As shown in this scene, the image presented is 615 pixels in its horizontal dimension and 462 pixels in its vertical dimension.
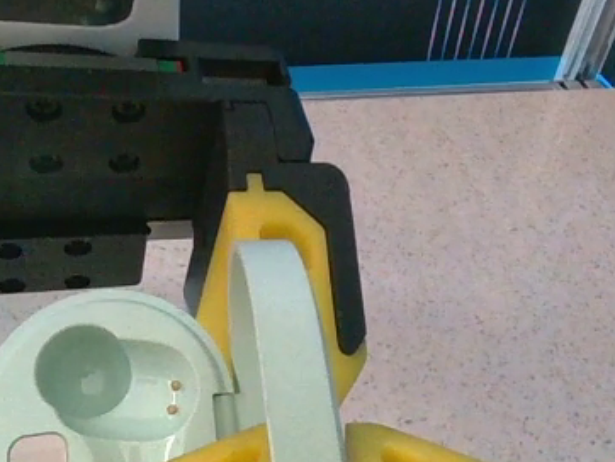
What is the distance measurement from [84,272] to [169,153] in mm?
40

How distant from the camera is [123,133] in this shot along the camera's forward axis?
13.8cm

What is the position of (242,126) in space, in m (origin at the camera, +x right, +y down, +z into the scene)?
(-0.014, -0.022, 0.139)

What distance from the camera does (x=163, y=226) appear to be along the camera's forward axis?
0.540 feet

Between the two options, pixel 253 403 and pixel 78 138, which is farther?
pixel 78 138

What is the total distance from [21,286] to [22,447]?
0.212ft

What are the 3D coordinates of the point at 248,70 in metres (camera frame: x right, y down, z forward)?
(-0.013, -0.037, 0.152)

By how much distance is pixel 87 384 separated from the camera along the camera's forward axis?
0.109 meters

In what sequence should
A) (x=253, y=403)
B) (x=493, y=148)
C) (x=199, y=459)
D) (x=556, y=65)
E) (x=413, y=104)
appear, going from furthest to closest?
(x=556, y=65) > (x=413, y=104) > (x=493, y=148) > (x=253, y=403) > (x=199, y=459)

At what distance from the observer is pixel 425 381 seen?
495 mm

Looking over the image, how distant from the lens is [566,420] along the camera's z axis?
479 millimetres

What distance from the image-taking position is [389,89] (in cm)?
79.9

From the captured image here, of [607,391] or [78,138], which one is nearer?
[78,138]

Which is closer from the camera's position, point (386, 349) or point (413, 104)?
point (386, 349)

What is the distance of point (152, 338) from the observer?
10.9cm

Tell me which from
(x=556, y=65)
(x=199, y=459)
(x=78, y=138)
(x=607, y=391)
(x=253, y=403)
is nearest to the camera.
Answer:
(x=199, y=459)

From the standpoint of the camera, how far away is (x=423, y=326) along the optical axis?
52.9 centimetres

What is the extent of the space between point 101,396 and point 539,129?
27.83 inches

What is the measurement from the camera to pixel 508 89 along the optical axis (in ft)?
2.639

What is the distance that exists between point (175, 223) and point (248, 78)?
4.0cm

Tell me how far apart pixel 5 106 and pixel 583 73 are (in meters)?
0.872

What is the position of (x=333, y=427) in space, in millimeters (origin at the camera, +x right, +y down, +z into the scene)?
(3, 22, 75)

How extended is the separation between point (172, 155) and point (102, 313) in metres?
0.049
